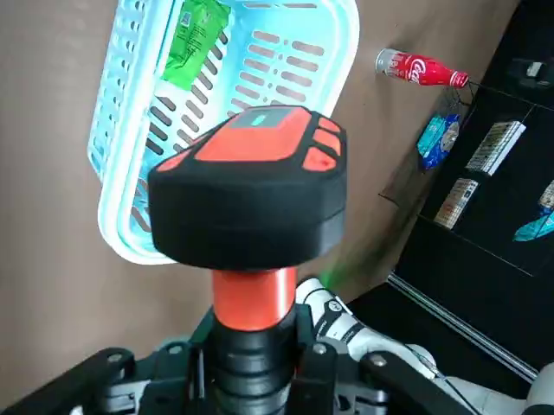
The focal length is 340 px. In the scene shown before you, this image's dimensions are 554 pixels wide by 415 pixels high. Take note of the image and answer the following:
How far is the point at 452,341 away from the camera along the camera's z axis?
1.292 meters

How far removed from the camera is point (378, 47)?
69.0 centimetres

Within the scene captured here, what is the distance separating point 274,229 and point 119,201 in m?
0.242

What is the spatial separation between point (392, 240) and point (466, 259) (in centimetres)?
27.4

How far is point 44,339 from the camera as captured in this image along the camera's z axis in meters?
0.496

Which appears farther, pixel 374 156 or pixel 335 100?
pixel 374 156

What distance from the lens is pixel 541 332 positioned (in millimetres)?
1113

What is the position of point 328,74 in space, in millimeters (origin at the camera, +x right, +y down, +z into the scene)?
(58, -161, 392)

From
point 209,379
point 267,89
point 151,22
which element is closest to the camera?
point 209,379

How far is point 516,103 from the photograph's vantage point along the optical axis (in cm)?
98.2

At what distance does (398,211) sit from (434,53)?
1.762ft

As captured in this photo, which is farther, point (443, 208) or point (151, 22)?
point (443, 208)

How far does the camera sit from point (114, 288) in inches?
21.09

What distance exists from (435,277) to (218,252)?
1457 mm

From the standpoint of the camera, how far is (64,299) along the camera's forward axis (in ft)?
1.598

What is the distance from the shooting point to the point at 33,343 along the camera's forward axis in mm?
487

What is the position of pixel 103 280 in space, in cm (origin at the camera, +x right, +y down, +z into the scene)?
(-27.0, 10.6, 51.5)

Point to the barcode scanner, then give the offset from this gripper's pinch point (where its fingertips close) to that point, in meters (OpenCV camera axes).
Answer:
[251, 194], offset (0.002, -0.055, -0.074)
